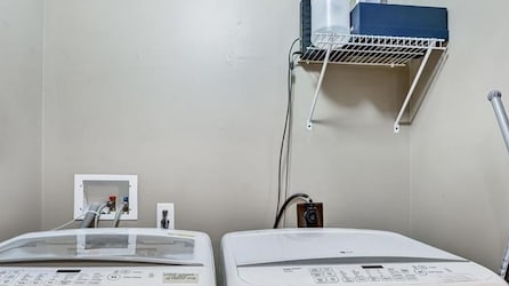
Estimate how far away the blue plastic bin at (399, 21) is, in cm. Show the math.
Edges: (350, 17), (448, 24)
True size ≈ 36.2 cm
Size in the image = √((448 − 350)² + (24 − 17)²) = 98 px
Focal length ≈ 370 px
Distance = focal length × true size ÷ size in the image = 370 × 36.2 ÷ 98 = 136.7 cm
